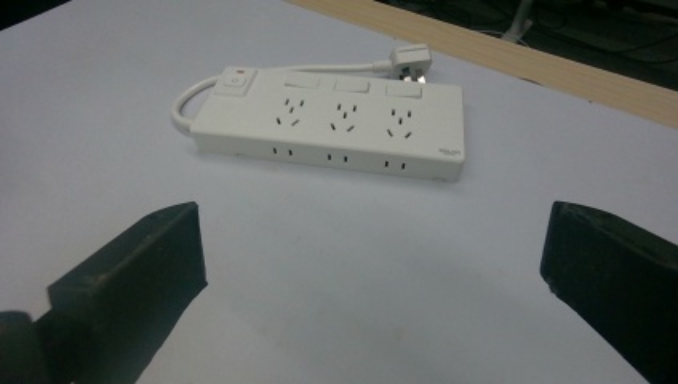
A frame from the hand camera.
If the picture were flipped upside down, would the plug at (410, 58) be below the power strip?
yes
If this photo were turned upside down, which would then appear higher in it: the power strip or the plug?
the power strip
